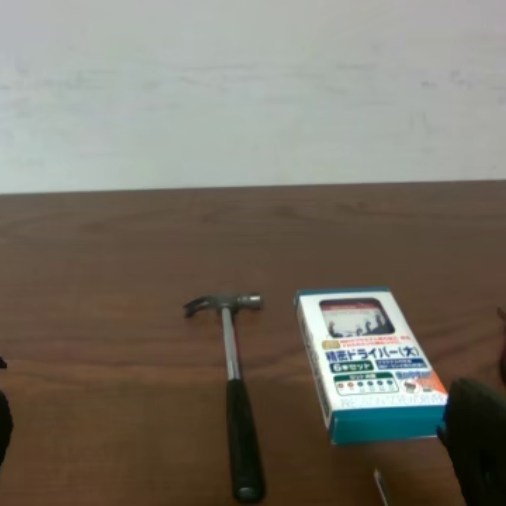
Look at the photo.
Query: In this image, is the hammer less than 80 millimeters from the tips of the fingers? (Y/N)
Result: N
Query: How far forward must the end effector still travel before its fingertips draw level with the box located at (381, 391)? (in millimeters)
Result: 151 millimeters
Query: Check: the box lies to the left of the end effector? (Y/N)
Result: N
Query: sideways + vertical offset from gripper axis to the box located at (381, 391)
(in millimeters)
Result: right: 99 millimeters, then down: 127 millimeters
